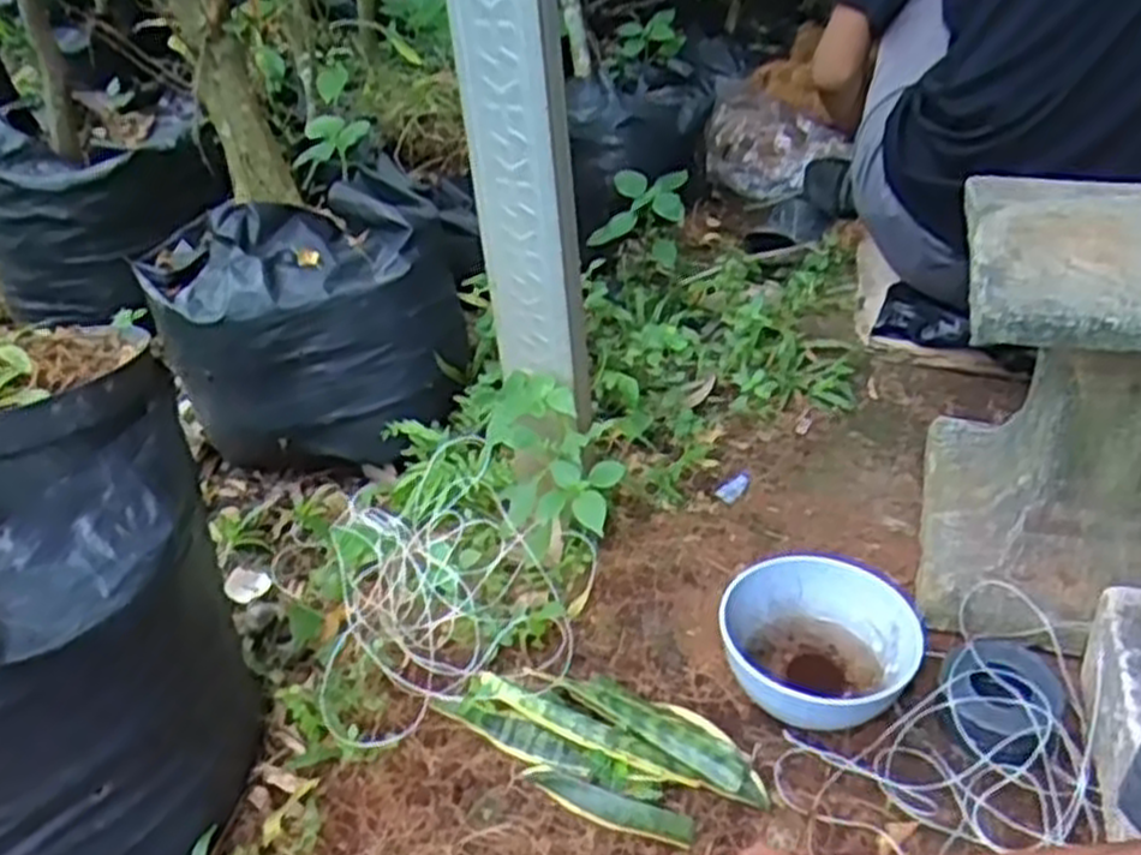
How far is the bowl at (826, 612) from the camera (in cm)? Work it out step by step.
Opposite edges: (721, 639), (926, 641)
Real size ≈ 15.9 cm
Size in pixels = √((926 − 721)² + (641 − 639)²) = 205 px
Focal length ≈ 970 px
Depth = focal length × real size ÷ size in pixels = 970 × 15.9 ÷ 205 = 75.2 cm
